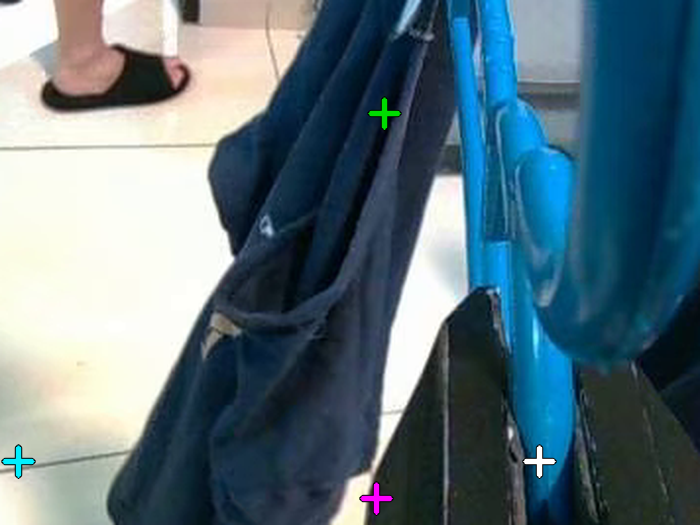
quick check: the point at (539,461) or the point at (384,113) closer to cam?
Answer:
Pretty sure it's the point at (539,461).
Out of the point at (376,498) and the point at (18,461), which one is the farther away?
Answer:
The point at (18,461).
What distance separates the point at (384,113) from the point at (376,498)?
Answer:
Somewhere around 21.5cm.
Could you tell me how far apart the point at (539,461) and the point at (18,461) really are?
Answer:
Close to 98.5cm.
